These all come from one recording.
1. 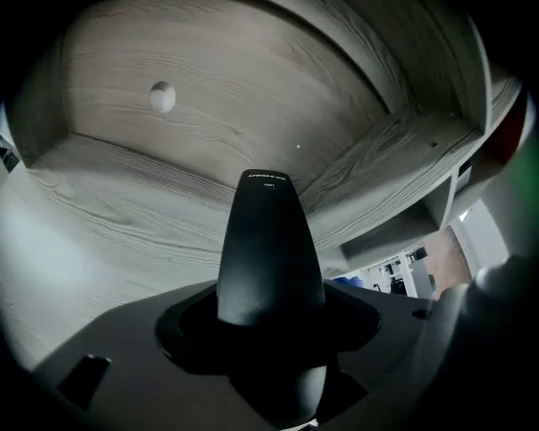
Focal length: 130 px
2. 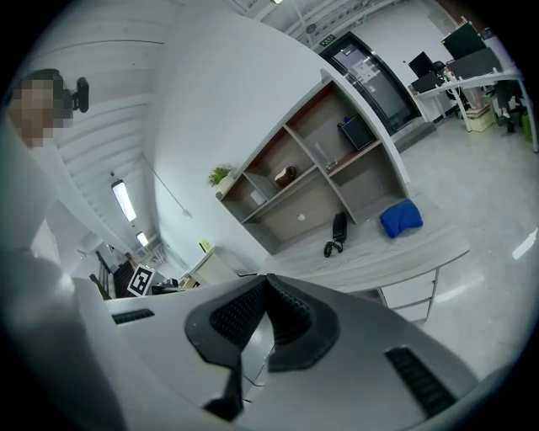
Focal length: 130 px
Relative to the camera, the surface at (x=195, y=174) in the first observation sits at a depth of 199 mm.
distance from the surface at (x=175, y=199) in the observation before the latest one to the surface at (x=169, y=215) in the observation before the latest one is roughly 28 mm
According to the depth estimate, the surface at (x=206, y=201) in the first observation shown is 187 mm from the camera.
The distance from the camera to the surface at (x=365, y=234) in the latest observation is 444 mm.
